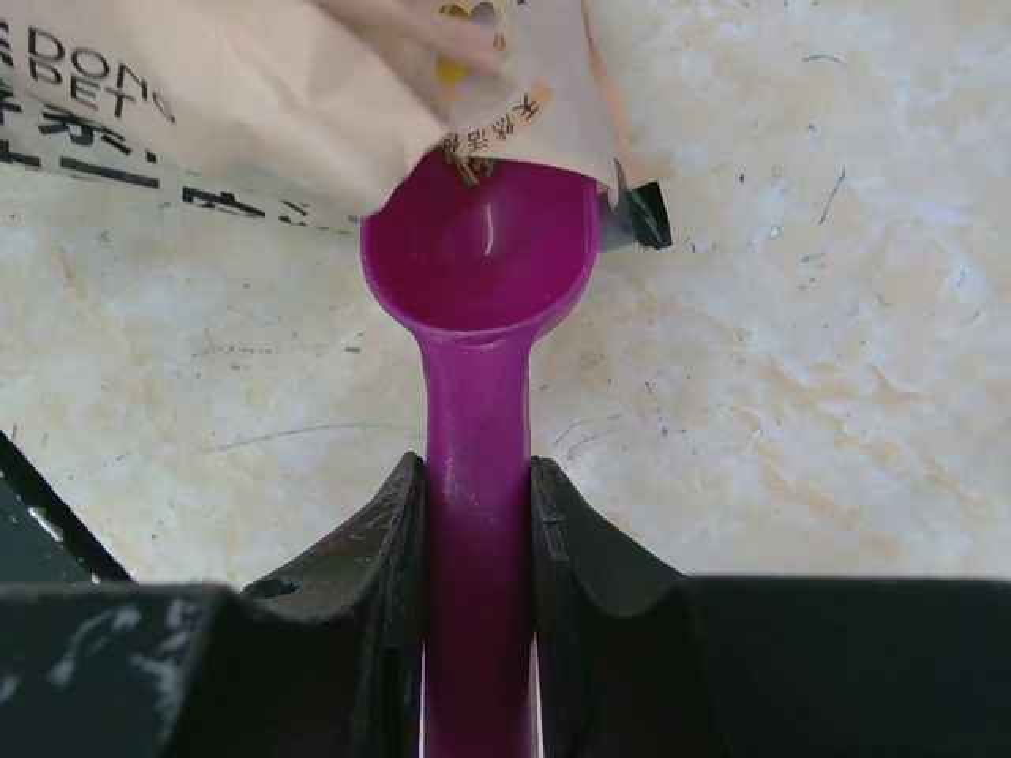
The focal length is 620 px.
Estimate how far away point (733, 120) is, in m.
0.251
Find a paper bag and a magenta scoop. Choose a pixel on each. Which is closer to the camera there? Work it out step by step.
Paper bag: at (258, 109), depth ~ 13.2 cm
Magenta scoop: at (479, 267), depth ~ 16.9 cm
Depths: 13.2 < 16.9
Closer to the camera: paper bag
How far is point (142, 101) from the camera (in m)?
0.141
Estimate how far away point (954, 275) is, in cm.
25.8
